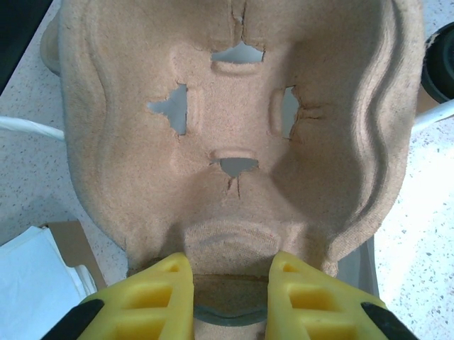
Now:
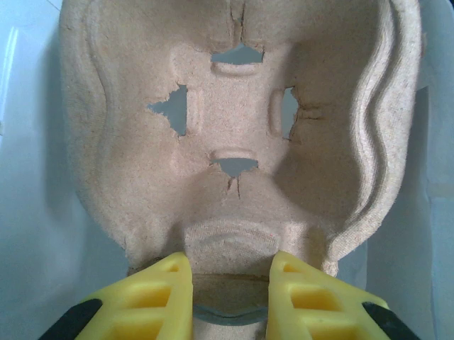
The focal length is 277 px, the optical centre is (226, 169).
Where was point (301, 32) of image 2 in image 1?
moved
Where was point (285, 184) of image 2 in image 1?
moved
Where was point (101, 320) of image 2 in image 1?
on the gripper
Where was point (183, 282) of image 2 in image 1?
on the gripper
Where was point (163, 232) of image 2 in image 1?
moved
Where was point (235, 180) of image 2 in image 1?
moved
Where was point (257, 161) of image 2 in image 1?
moved
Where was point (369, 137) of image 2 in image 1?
moved
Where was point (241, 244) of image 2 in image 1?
moved
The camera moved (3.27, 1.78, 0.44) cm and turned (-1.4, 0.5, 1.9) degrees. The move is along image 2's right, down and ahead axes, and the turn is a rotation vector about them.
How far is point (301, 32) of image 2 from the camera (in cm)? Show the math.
Match in image 1: it moved, so can't triangulate
Depth by eye ≈ 9.2 cm
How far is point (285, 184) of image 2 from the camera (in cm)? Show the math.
Match in image 1: it moved, so can't triangulate
Depth by eye ≈ 10.7 cm
